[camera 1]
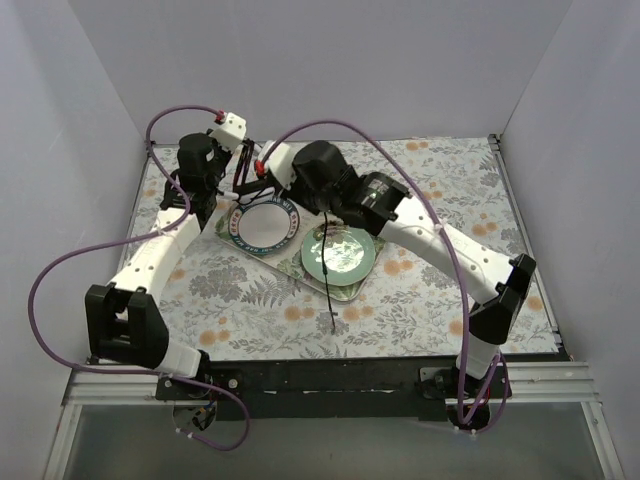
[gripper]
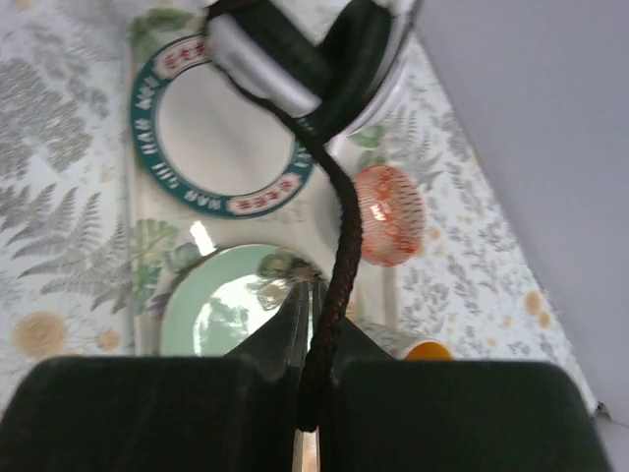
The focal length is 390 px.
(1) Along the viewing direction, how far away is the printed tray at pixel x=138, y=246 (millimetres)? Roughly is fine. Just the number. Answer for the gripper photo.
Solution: 384
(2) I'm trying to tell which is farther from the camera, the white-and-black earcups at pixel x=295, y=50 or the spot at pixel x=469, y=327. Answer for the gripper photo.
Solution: spot at pixel x=469, y=327
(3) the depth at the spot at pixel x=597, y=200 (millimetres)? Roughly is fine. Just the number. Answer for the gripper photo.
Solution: 519
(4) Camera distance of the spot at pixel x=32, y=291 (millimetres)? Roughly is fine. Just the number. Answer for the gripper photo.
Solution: 350
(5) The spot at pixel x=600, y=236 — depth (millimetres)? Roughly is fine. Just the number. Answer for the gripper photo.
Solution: 541
